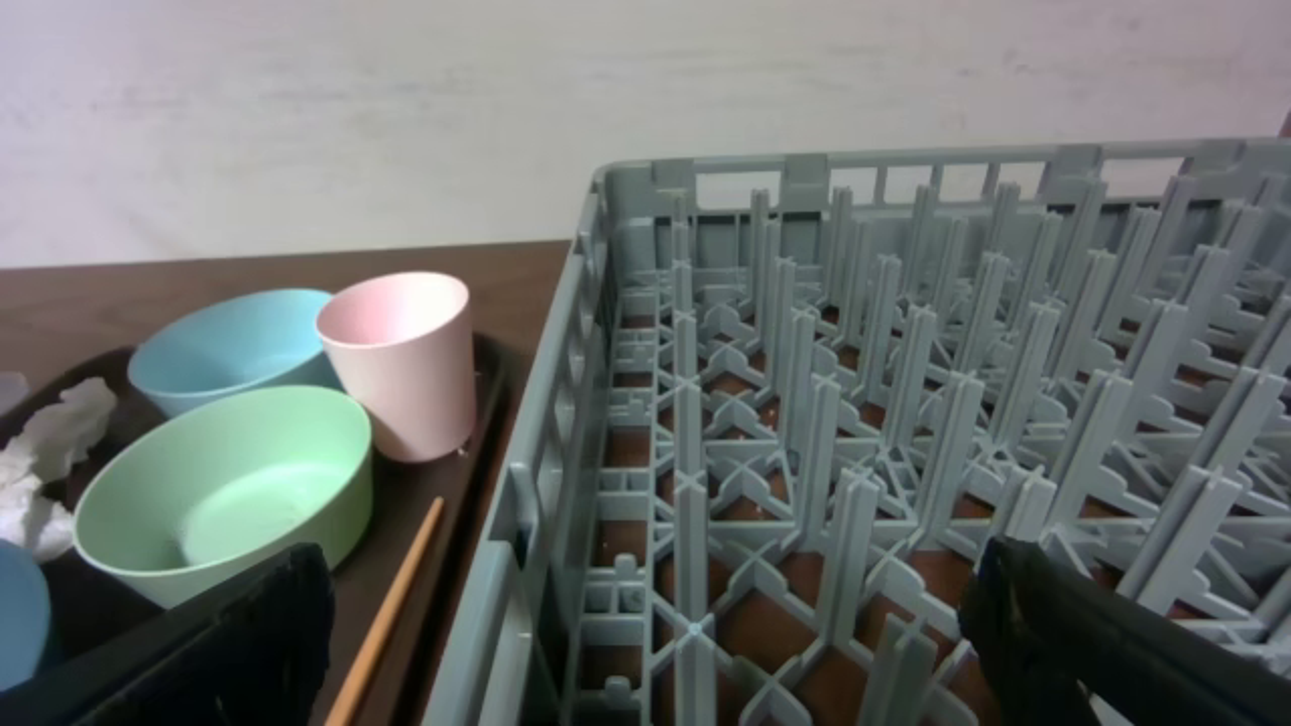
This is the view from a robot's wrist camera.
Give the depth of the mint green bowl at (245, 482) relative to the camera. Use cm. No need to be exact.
About 34 cm
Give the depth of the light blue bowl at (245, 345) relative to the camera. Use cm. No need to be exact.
About 43 cm
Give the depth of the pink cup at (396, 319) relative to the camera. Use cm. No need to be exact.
About 36 cm
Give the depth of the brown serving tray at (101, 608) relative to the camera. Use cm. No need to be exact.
About 29 cm
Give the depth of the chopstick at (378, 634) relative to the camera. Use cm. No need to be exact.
About 26 cm
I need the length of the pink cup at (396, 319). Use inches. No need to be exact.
About 4 in
